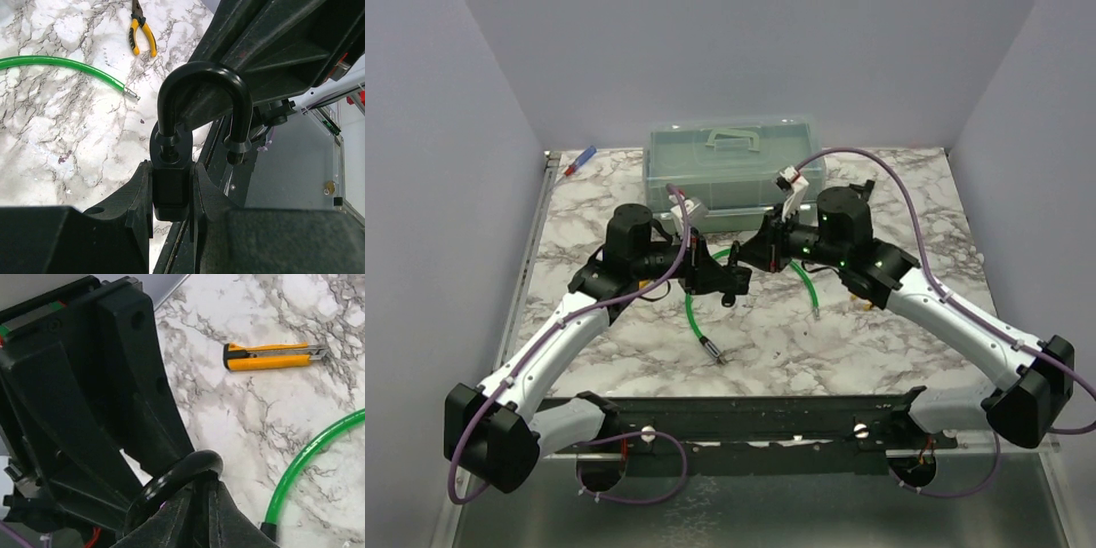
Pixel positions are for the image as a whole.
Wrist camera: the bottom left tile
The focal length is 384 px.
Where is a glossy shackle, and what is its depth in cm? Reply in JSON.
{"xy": [169, 480], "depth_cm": 12.7}
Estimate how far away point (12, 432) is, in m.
0.170
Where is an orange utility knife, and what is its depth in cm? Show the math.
Location: (271, 355)
Edges: (274, 345), (274, 369)
Size in the image = 369 − 345 = 24 px
Real size ≈ 3.1 cm
Distance from the camera = focal length × real size / size in the image = 384 × 3.1 / 24 = 49.6 cm
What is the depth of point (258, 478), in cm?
45.2
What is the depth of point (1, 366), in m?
0.128
